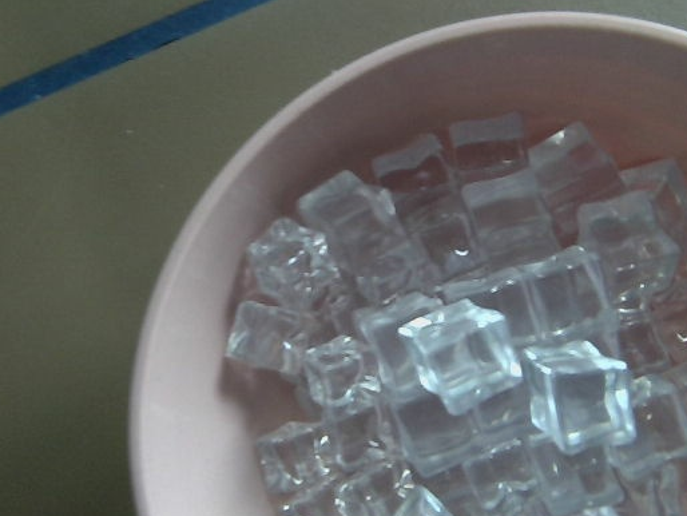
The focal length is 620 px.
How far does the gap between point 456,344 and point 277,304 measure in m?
0.057

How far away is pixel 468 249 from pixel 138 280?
0.135 m

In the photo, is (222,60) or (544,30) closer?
(544,30)

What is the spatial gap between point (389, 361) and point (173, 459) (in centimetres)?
6.6

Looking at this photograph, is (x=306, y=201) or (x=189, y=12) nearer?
(x=306, y=201)

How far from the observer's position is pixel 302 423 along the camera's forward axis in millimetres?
202

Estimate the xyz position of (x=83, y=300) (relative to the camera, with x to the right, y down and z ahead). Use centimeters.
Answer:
(-10.3, 1.7, 25.0)

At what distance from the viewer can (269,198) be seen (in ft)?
0.562

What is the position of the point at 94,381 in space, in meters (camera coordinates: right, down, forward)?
(-0.099, 0.049, 0.252)

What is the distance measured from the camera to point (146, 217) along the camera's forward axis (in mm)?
246

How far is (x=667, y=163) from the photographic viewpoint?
0.184 m

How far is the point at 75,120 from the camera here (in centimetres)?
24.6

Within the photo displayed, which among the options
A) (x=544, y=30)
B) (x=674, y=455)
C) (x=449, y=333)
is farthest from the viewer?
(x=674, y=455)

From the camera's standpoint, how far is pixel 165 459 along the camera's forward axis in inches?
6.27

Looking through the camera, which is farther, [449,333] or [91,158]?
[91,158]

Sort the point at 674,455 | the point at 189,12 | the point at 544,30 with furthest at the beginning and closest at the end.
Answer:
the point at 189,12
the point at 674,455
the point at 544,30

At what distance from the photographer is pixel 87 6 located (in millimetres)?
243

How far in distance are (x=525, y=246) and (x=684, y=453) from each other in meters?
0.079

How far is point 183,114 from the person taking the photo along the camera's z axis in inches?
9.56

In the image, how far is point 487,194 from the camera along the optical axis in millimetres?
186

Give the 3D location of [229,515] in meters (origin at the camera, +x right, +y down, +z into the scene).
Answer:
(-0.033, 0.074, 0.183)

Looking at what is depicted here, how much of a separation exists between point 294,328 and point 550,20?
11.1cm

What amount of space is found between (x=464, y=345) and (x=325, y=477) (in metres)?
0.071
